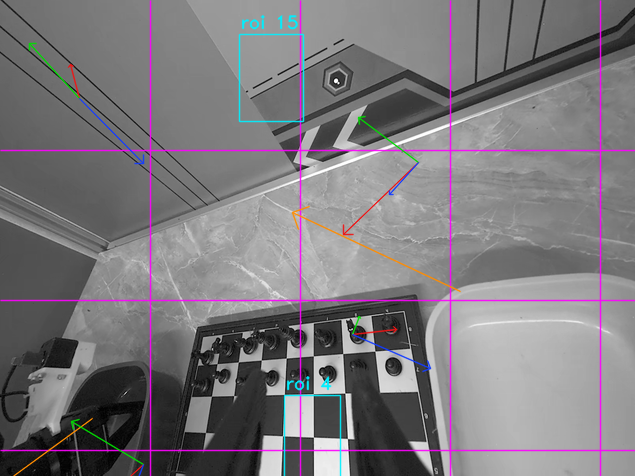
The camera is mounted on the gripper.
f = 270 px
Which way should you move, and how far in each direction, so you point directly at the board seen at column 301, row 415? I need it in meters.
left 0.004 / down 0.204
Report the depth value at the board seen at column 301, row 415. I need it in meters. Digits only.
0.283
